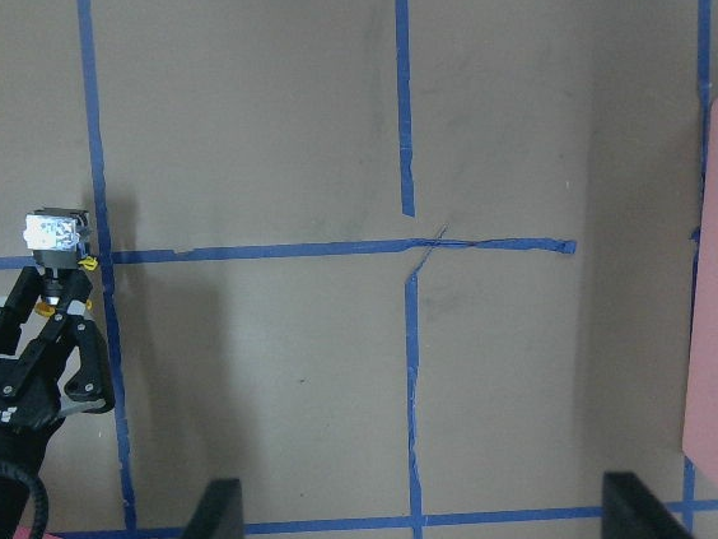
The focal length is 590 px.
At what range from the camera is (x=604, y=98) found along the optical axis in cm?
45.9

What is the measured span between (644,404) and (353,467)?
0.820ft

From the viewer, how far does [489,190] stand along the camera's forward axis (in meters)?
0.468

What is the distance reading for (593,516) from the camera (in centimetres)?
49.9

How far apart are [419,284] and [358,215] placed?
74 mm

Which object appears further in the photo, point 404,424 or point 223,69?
point 404,424

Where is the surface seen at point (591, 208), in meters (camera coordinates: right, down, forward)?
(0.186, -0.049, 0.469)

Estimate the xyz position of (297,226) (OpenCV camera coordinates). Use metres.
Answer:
(-0.049, -0.034, 0.472)

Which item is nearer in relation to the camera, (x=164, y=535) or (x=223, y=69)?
(x=223, y=69)

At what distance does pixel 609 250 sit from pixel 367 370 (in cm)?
21.9

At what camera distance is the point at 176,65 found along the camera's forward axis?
0.458 meters

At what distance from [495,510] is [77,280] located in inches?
15.07

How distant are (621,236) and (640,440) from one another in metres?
0.174

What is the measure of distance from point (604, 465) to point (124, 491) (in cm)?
40.6

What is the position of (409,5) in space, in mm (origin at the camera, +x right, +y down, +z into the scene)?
(38, -201, 451)

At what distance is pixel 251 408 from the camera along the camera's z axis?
490 millimetres

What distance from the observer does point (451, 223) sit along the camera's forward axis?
18.56 inches

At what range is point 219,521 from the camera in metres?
0.125

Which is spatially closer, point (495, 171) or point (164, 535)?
point (495, 171)

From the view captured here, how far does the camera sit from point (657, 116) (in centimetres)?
46.1

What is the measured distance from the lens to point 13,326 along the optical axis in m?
0.400
